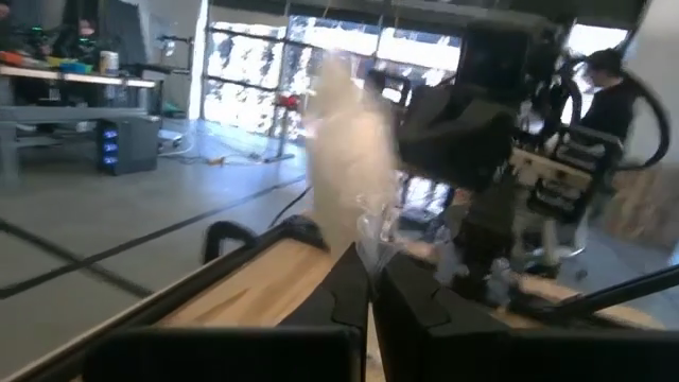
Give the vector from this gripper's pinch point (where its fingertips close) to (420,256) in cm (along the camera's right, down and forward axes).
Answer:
(14.9, 10.6, 58.4)

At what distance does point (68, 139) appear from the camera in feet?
10.88

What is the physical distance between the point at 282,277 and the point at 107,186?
3007 mm

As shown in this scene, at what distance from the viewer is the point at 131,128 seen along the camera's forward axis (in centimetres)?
316.2

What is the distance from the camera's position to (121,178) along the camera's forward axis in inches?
122.15

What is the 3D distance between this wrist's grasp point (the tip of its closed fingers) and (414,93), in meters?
0.17

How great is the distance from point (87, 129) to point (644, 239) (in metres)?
5.95

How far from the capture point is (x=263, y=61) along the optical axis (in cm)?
471.4

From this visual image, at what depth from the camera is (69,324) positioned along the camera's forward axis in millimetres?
1449

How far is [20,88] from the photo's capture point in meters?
2.65

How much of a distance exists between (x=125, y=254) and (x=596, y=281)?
10.968 feet

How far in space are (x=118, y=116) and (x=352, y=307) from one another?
12.493 feet

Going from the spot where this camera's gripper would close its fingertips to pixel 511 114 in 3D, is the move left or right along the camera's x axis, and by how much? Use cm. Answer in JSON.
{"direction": "right", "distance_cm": 9.6}

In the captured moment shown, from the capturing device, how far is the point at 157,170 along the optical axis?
11.511 feet

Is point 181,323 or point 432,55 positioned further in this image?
point 432,55

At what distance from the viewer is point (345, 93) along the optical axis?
0.403ft

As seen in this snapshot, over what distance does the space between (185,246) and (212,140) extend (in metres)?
2.82

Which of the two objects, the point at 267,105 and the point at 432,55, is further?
the point at 267,105

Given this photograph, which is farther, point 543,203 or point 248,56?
point 248,56

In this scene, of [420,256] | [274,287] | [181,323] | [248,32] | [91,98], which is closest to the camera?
[181,323]

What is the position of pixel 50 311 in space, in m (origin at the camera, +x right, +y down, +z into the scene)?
(-1.279, 0.515, 1.493)

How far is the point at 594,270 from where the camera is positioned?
2.84 meters

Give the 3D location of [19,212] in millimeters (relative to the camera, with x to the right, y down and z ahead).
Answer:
(-2095, 120, 2212)

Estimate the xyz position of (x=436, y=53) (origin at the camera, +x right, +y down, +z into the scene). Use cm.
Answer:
(116.8, -172.9, 420.6)

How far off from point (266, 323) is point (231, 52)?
5.04m

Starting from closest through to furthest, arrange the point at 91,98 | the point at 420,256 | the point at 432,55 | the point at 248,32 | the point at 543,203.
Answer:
the point at 543,203 < the point at 420,256 < the point at 91,98 < the point at 432,55 < the point at 248,32

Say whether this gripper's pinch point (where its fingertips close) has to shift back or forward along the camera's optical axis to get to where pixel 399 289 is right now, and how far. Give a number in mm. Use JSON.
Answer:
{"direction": "back", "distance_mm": 36}
